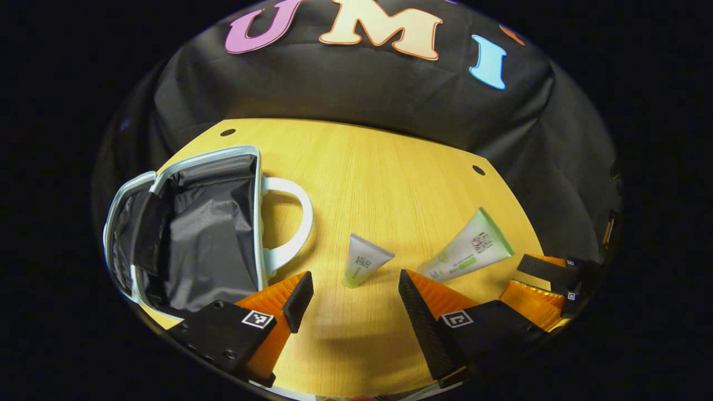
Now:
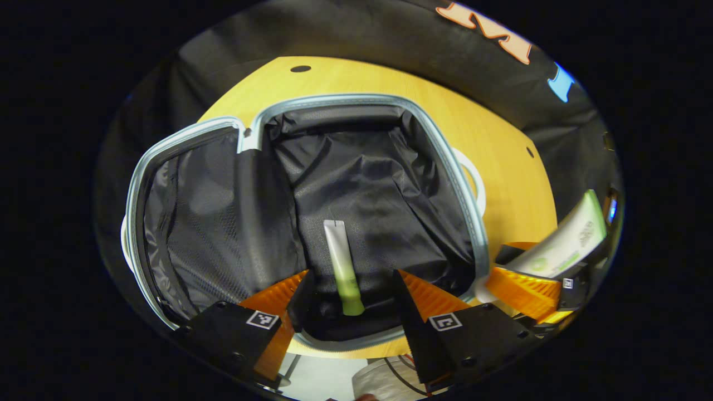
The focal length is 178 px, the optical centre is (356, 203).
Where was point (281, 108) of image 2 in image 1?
[177, 167]
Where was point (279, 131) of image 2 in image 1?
[176, 184]
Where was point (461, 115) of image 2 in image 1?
[363, 149]
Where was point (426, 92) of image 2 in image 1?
[328, 136]
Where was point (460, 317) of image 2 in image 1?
on the gripper
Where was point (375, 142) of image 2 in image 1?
[233, 188]
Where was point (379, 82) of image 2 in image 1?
[280, 136]
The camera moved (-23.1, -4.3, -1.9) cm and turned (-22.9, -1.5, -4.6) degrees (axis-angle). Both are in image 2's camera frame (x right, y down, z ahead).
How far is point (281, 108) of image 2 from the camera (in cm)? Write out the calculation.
In image 1: (177, 167)
Lens distortion: too large to triangulate
Estimated depth ≈ 17.3 cm
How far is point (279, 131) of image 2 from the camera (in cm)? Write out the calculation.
In image 1: (176, 184)
Lens distortion: too large to triangulate
Estimated depth ≈ 19.8 cm
